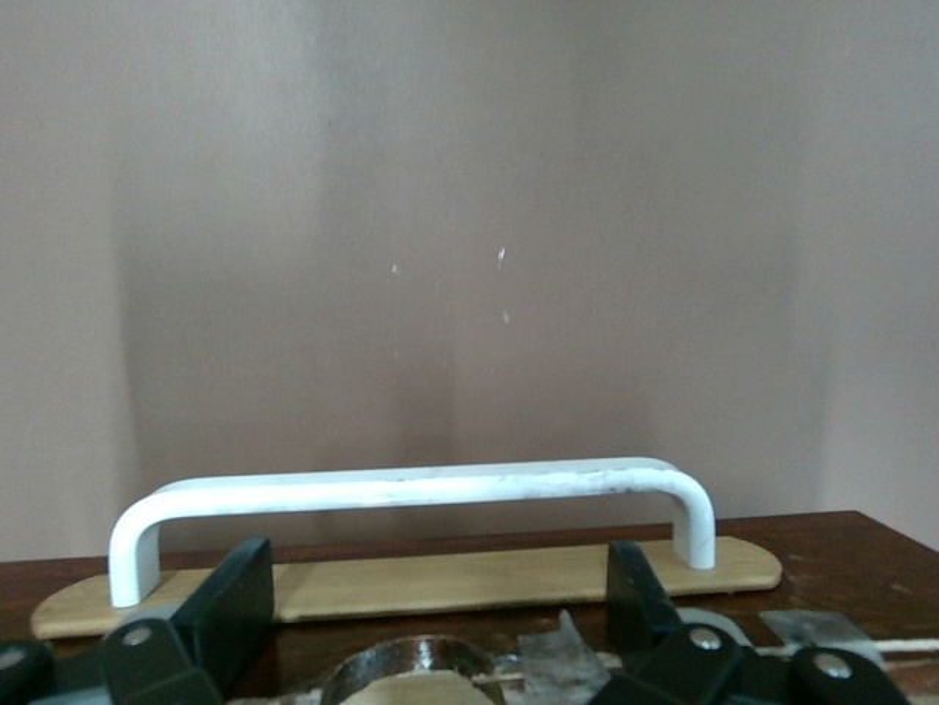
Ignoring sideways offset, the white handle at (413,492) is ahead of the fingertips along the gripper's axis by 1.4 centimetres.
